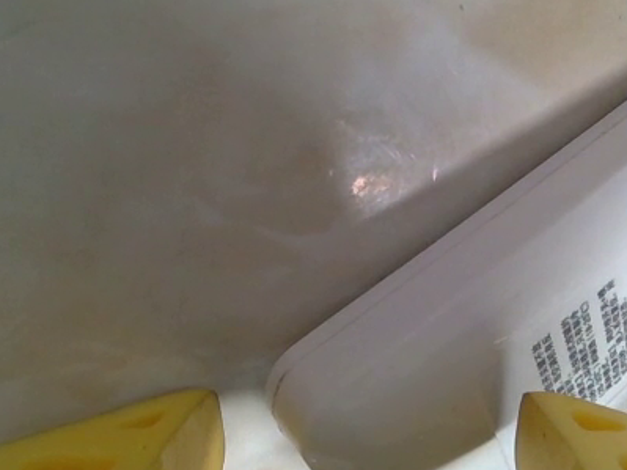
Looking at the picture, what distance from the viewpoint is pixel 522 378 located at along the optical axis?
9.7 cm

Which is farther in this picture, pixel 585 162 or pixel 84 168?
pixel 585 162

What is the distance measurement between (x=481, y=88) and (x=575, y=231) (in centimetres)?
2.7

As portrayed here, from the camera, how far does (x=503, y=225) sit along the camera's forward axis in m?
0.096

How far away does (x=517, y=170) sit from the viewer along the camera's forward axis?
0.340 ft

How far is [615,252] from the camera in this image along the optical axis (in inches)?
3.77

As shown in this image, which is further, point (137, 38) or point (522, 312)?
point (522, 312)

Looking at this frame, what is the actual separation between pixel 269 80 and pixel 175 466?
0.157 ft

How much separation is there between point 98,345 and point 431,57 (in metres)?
0.060

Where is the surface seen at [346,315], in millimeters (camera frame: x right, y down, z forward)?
(5, 12, 95)

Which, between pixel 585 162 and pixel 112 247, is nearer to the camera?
pixel 112 247

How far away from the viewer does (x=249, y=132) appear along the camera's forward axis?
80mm

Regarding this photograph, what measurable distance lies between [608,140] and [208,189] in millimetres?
67

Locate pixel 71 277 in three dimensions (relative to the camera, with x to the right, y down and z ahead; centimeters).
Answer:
(-2.9, 0.5, 7.8)

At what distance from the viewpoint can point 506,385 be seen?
9.6 centimetres

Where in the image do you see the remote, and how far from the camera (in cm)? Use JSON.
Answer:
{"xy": [563, 268], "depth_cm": 9.3}

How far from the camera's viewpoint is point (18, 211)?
72mm

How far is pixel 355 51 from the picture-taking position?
0.266ft
